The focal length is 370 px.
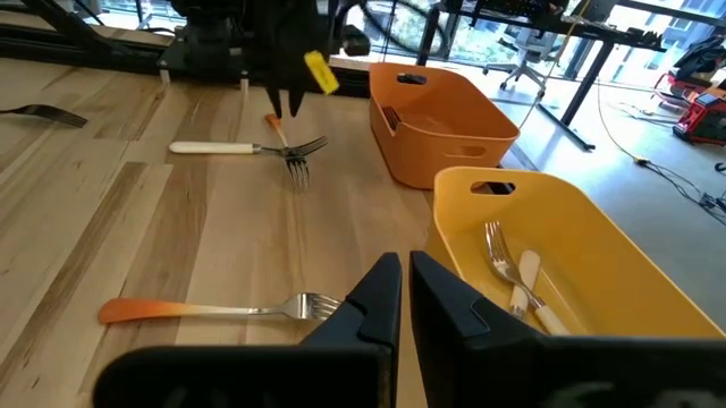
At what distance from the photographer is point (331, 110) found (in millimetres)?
544

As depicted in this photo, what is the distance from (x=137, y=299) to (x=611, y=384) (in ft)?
0.94

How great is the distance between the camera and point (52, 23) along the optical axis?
471 mm

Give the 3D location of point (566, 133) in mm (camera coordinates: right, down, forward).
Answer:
(1646, -596, 3040)

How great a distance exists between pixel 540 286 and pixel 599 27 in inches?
107.43

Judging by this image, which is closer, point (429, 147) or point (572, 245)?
point (572, 245)

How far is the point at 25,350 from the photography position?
0.21 m

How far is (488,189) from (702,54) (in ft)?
17.09

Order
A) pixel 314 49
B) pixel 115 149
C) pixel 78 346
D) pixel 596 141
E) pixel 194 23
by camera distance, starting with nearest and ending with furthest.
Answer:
pixel 78 346
pixel 314 49
pixel 115 149
pixel 194 23
pixel 596 141

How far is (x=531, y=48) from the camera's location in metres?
3.34

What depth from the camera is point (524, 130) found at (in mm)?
2923

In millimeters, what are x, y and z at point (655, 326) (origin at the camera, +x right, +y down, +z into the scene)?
(203, 87, 257)

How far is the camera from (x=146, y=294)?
0.26 meters

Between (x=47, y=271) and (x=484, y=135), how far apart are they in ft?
1.49

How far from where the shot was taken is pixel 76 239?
281 mm

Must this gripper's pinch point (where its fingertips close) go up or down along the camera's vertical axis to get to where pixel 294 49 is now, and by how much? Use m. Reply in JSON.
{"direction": "up", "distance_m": 0.158}

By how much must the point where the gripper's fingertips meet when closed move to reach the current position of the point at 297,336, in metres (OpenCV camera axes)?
(-0.061, 0.073, 0.146)

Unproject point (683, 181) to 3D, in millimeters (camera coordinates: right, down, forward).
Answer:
(2341, -169, 2702)

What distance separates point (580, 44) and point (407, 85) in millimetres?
3716

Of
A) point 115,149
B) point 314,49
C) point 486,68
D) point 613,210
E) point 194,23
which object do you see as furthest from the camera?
point 486,68

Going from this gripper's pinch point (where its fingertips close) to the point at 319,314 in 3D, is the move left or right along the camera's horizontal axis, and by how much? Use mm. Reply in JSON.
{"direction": "left", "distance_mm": 47}

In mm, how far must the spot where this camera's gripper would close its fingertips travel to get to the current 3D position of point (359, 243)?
232

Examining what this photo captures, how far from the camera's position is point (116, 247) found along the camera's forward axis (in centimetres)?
28.2

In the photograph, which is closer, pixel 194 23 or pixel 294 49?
pixel 294 49

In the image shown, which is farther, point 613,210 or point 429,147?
point 613,210

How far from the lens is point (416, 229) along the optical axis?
0.37m

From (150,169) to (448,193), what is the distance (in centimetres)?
29.2
